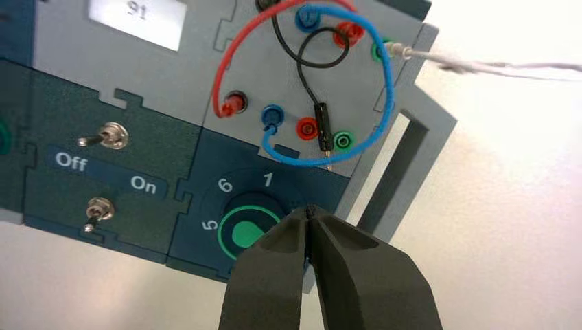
the blue plug at pixel (x=272, y=117) or the point at (x=555, y=200) nearer to camera
Answer: The blue plug at pixel (x=272, y=117).
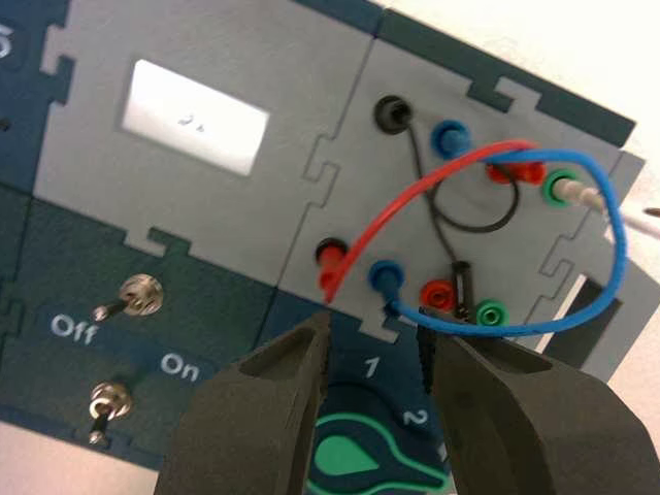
the point at (x=106, y=297) or the point at (x=638, y=165) nearer to camera
Answer: The point at (x=638, y=165).
